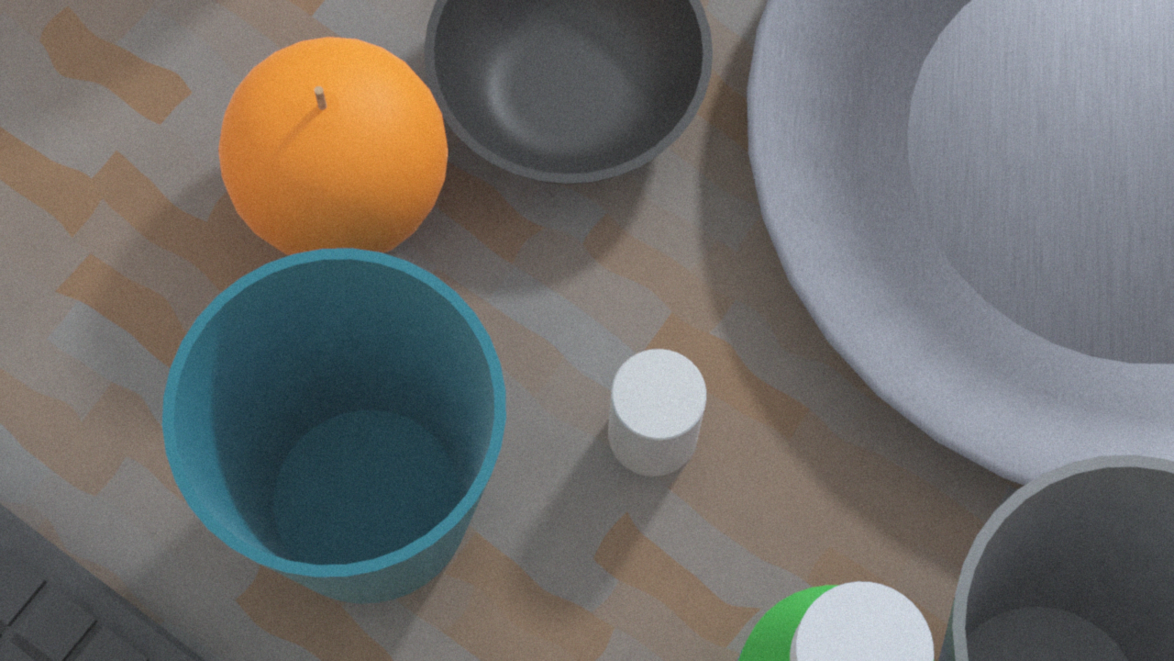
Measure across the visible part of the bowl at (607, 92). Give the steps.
True size ~ 8.3 cm
Opposite edges: (431, 92), (705, 92)
Size in pixels = 705 - 431 = 274 px
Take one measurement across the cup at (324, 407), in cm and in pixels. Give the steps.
True size ~ 8.7 cm
Opposite edges: (184, 337), (484, 488)
Size in pixels = sqrt((484 - 184)**2 + (488 - 337)**2) = 336 px
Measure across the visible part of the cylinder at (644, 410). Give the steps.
True size ~ 2.6 cm
Opposite edges: (610, 406), (701, 419)
Size in pixels = sqrt((701 - 610)**2 + (419 - 406)**2) = 92 px
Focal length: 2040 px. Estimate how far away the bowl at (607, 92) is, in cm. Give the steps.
Distance from the camera = focal length * true size / size in pixels = 2040 * 8.3 / 274 = 61.8 cm
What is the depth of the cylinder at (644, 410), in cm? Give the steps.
Distance from the camera = focal length * true size / size in pixels = 2040 * 2.6 / 92 = 57.7 cm
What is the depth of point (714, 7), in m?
0.66
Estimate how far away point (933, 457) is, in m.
0.61
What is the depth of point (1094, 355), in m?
0.62
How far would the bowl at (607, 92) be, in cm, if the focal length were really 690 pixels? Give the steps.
Distance from the camera = focal length * true size / size in pixels = 690 * 8.3 / 274 = 20.9 cm
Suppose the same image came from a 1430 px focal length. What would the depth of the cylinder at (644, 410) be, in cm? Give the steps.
Distance from the camera = focal length * true size / size in pixels = 1430 * 2.6 / 92 = 40.4 cm
